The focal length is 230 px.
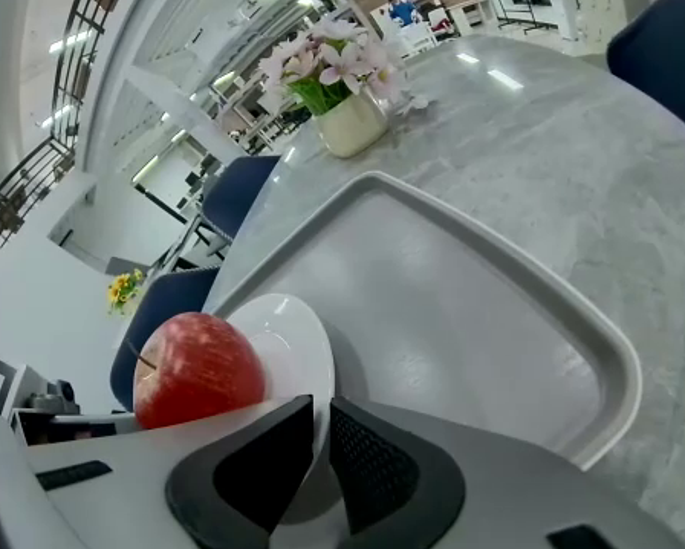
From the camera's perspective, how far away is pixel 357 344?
0.489 feet

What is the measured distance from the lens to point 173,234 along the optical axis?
4.398 metres

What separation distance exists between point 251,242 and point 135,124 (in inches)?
205.63

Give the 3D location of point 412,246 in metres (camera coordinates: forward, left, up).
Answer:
(0.164, -0.050, 0.020)

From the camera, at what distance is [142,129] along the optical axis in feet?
10.908

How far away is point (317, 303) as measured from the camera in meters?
0.190

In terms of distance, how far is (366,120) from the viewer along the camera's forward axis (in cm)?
30.3

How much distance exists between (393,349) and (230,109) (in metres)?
3.193

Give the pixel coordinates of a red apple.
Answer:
(198,367)

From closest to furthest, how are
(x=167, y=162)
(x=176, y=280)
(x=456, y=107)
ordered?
(x=456, y=107) < (x=176, y=280) < (x=167, y=162)

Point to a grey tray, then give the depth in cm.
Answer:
(441, 286), 13.7 cm

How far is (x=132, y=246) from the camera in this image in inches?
139.25

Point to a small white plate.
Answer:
(297, 334)

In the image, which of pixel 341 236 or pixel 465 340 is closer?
pixel 465 340

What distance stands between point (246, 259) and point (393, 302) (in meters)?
0.285

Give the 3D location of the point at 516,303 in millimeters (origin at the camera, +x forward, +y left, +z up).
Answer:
(105, -90, -14)

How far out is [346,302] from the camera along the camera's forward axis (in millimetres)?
174

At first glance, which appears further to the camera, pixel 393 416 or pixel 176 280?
pixel 176 280

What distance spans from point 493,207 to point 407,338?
0.403 ft

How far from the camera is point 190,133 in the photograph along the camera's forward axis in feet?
7.143
